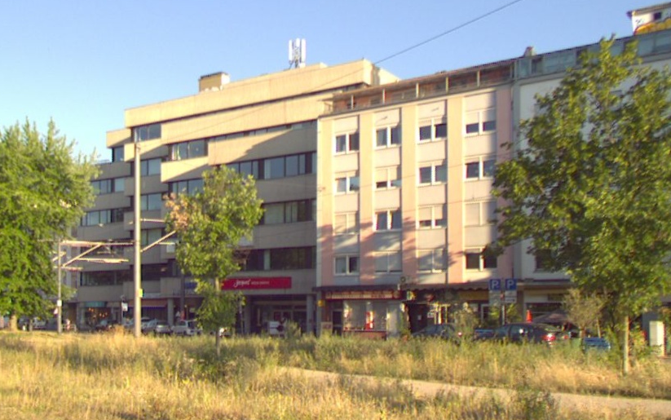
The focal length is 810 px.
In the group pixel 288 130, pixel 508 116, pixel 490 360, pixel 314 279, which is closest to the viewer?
pixel 490 360

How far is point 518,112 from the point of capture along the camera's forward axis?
56.2m

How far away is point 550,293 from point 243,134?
119ft

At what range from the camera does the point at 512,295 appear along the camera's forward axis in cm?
4544

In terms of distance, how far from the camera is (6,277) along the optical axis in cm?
6077

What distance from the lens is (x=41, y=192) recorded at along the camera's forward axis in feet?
195

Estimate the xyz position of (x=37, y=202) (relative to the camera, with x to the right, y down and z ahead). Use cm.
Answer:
(-2205, -74, 5803)

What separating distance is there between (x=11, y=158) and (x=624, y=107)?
128 feet

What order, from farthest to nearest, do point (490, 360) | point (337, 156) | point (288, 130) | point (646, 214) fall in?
point (288, 130) > point (337, 156) > point (490, 360) > point (646, 214)

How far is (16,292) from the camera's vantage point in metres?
56.7

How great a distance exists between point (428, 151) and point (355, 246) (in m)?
8.24

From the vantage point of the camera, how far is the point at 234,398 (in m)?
14.9

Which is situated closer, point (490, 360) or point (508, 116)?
point (490, 360)

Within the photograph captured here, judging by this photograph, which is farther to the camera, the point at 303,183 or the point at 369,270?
the point at 303,183

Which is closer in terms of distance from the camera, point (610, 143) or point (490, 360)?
point (490, 360)

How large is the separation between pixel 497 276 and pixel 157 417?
152 feet

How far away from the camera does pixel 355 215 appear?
201 ft

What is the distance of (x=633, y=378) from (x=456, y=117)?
4144cm

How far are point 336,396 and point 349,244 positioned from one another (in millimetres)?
47601

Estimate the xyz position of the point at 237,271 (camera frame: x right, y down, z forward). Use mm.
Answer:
(-2084, 1285, 17469)

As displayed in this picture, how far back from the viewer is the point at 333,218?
6217 cm

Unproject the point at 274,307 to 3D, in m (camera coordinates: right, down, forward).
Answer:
(-5.74, 8.96, 77.11)

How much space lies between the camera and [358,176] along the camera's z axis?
61.4m
